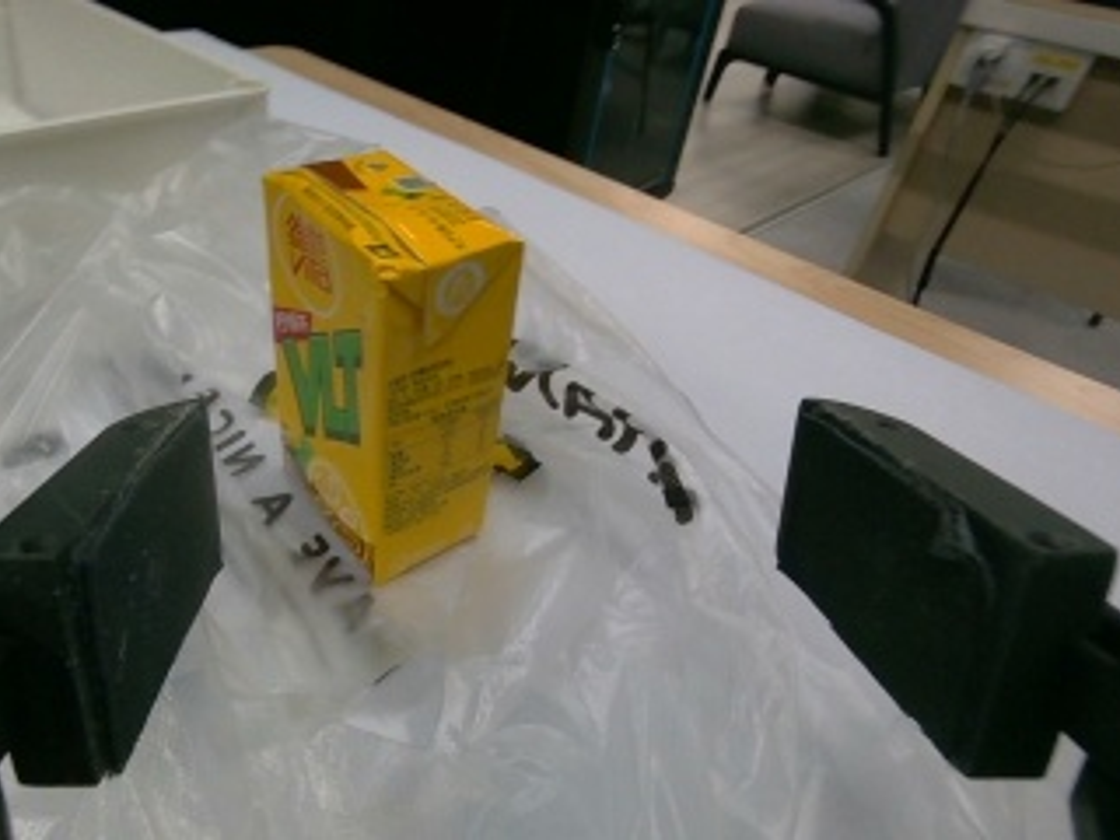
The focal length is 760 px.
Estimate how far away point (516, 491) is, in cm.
26.5
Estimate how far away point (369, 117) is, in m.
0.564
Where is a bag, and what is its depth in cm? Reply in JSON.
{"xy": [540, 698], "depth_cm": 20.2}
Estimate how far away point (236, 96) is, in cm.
33.4
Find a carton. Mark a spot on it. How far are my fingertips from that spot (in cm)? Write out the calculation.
Where the fingertips would meet: pixel (517, 463), depth ≈ 11.2 cm
Carton: pixel (393, 358), depth ≈ 18.1 cm
Forward = object depth - fingertip depth = 18.1 - 11.2 = 6.9 cm
Right of the fingertips ≈ -2.4 cm
Down from the fingertips ≈ -2.1 cm
Straight-line distance = √(forward² + right² + down²) = √(6.9² + (-2.4)² + (-2.1)²) = 7.6 cm
